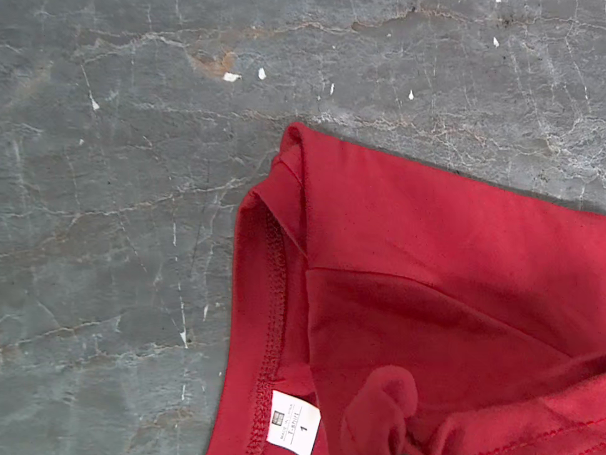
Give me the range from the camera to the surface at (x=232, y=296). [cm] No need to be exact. About 19 cm.
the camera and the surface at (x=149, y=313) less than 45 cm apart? yes
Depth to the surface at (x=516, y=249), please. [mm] Close to 184 mm.
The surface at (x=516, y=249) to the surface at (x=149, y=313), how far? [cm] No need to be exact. Around 16 cm, point to point.
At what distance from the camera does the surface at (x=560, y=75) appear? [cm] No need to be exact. Estimated at 21 cm.
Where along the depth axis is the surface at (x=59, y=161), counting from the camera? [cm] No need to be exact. The camera is 20 cm from the surface at (x=59, y=161).
